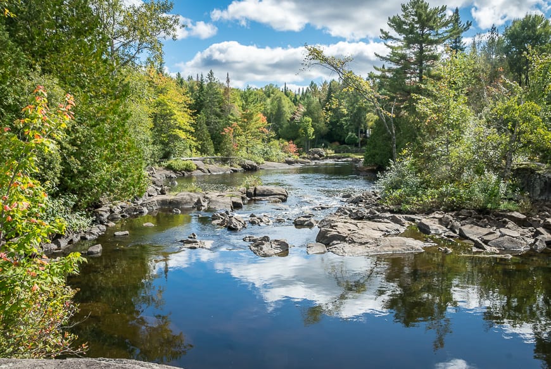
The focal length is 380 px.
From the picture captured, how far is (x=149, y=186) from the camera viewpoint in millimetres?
26781

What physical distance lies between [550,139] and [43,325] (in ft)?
57.5

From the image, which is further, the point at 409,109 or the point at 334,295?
the point at 409,109

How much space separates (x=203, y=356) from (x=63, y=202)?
943cm

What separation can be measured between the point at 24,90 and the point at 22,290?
9.06 meters

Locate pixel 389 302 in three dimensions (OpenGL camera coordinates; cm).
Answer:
(252, -261, -846)

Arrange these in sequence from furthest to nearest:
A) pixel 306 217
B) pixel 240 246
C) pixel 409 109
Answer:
pixel 409 109, pixel 306 217, pixel 240 246

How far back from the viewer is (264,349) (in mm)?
6711

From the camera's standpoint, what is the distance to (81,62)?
569 inches

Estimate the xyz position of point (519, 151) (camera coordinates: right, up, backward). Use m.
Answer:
(10.58, 1.43, -16.56)

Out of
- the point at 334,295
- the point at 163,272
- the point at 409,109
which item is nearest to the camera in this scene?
the point at 334,295

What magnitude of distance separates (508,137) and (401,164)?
17.5ft

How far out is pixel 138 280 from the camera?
10.1m

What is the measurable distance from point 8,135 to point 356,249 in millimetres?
9892

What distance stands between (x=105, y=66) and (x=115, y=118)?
6.86 ft

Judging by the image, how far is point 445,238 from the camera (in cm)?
1348

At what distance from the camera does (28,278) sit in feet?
16.4

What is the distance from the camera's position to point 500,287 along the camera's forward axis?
914cm

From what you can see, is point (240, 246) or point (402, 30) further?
point (402, 30)

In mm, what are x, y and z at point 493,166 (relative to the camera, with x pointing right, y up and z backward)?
(10007, 842, -17484)

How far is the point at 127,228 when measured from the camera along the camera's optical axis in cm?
1603

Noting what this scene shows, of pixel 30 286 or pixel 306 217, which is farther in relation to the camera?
pixel 306 217

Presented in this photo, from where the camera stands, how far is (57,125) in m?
5.59
